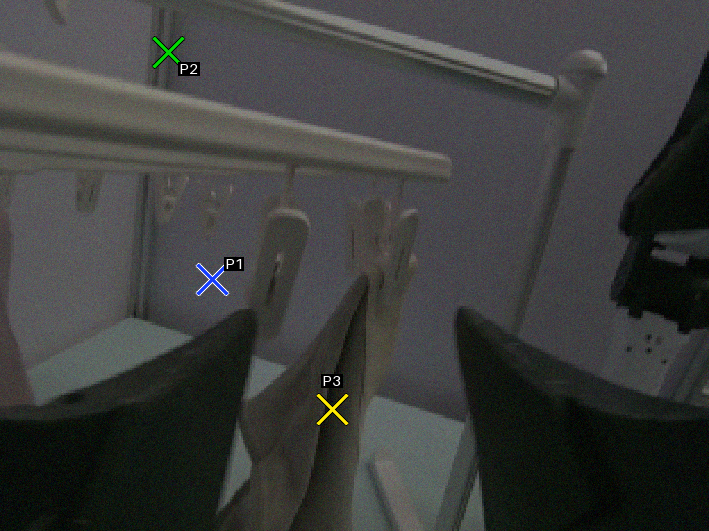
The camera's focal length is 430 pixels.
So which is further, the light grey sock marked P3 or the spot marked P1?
The spot marked P1
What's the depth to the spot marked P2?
74.8 cm
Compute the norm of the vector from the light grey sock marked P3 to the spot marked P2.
77.3 cm
